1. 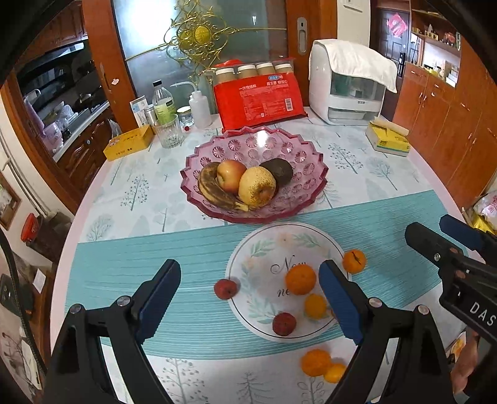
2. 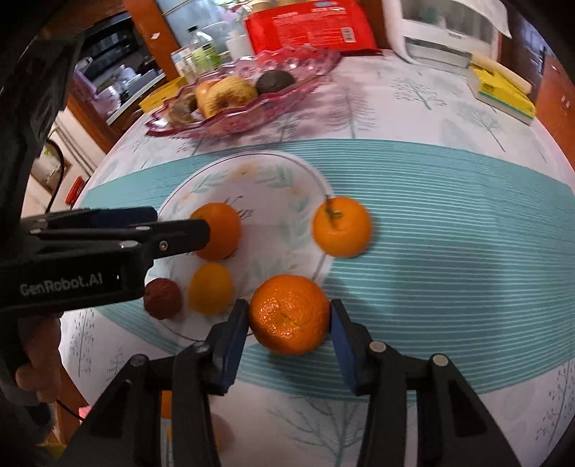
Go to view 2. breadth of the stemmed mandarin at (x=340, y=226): 4 cm
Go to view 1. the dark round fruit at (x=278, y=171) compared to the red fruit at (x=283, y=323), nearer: The red fruit
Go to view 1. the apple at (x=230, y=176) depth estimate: 34 cm
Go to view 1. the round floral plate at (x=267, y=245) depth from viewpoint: 32 cm
